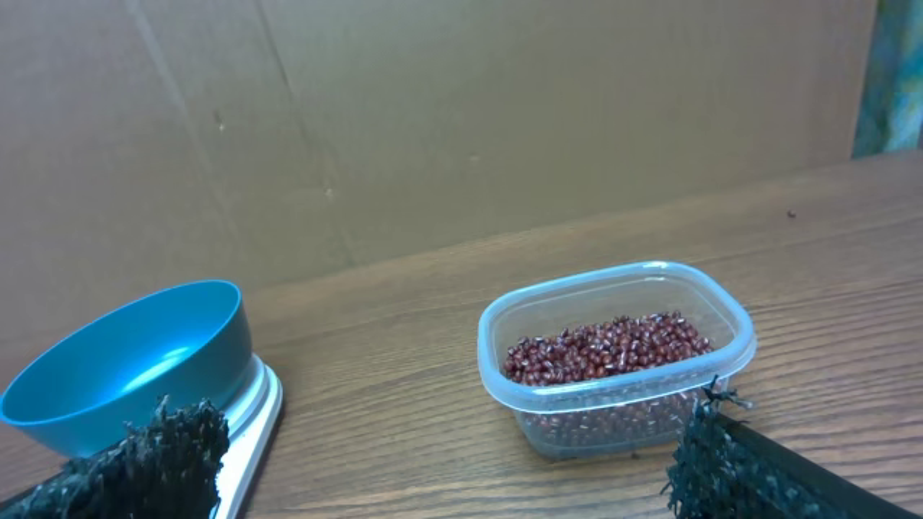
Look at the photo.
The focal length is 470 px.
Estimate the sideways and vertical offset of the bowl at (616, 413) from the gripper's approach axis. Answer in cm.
right by 8.8 centimetres / down by 11.7 centimetres

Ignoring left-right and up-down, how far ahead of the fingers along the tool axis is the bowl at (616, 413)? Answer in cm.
13.1 centimetres

